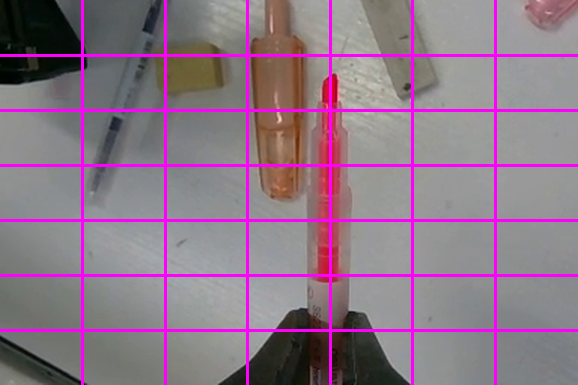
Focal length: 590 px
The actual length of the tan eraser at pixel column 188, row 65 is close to 0.036 m.
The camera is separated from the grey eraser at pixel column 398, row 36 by 0.291 m.
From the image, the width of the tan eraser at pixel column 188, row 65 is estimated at 0.024 m.
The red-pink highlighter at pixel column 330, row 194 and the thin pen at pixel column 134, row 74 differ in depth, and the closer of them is the red-pink highlighter.
